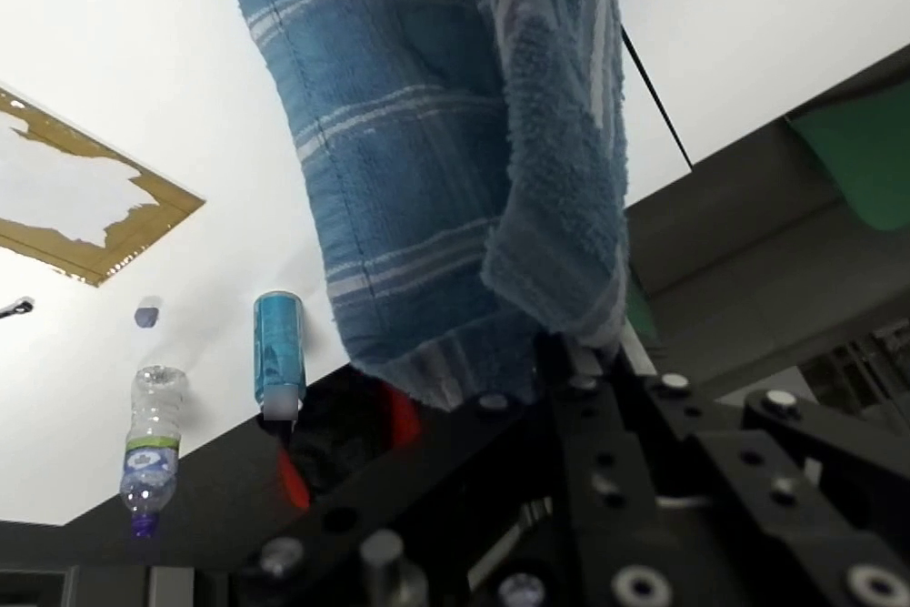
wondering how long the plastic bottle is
about 249 mm
